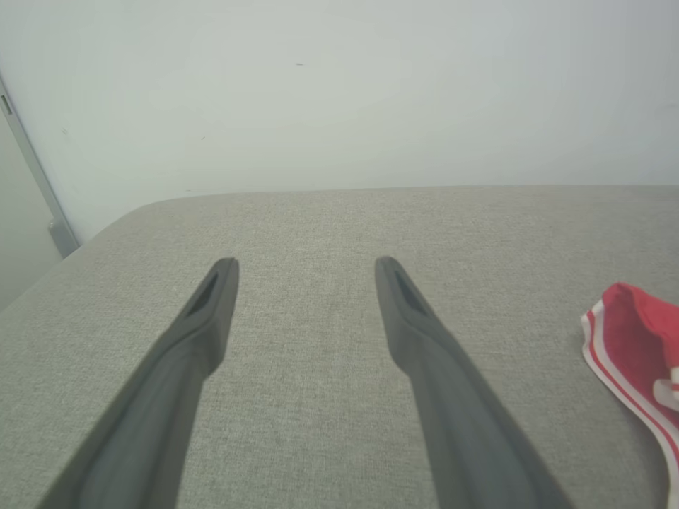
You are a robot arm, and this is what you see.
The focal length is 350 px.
In the comparison between the spot at pixel (455,211) and the spot at pixel (629,435), the closer to the camera is the spot at pixel (629,435).
The estimated depth of the spot at pixel (496,278) from the camera is 0.305 m.
Relative to the camera, the spot at pixel (54,435) sits at a depth of 0.209 m.
The spot at pixel (344,223) appears at a camera distance of 0.408 m.
Between the spot at pixel (525,35) and the spot at pixel (140,194), the one lying at greater depth is the spot at pixel (140,194).
Measured point to point, the spot at pixel (496,278) and the spot at pixel (525,35) are 0.483 m apart.
